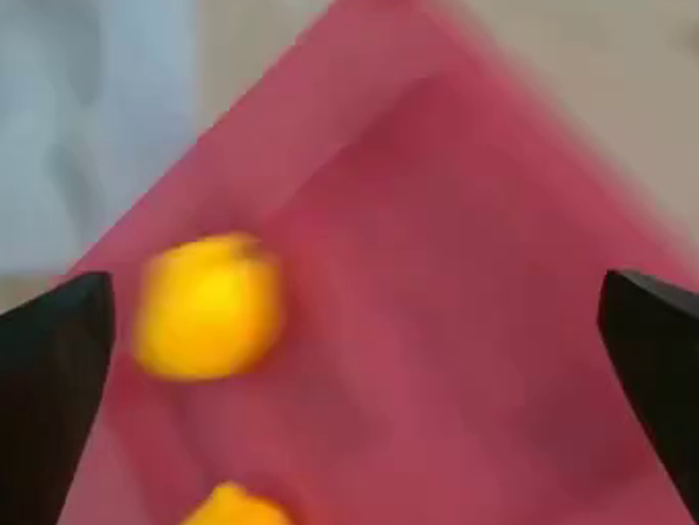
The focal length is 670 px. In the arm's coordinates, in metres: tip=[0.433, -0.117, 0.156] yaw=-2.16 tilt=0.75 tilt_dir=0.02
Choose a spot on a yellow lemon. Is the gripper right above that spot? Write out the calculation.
Yellow lemon: at (210, 310)
Going straight down, the gripper lands at: (537, 325)
Gap right in the image ~ -0.116 m
Gap up in the image ~ 0.006 m
Image right, in the arm's axes = (cos(yaw), sin(yaw)) = (cos(-2.16), sin(-2.16)) = (-0.556, -0.831)
Image up, in the arm's axes = (-sin(yaw), cos(yaw)) = (0.831, -0.556)
Move = gap right * image right + gap up * image up = -0.116 * (-0.556, -0.831) + 0.006 * (0.831, -0.556) = (0.069, 0.093) m
Goal = tip + move = (0.433, -0.117) + (0.069, 0.093) = (0.502, -0.024) m
Length of the move = sqrt(0.069**2 + 0.093**2) = 0.116 m
Lined up (within 0.02 m)? 0.116 >= 0.02, so no
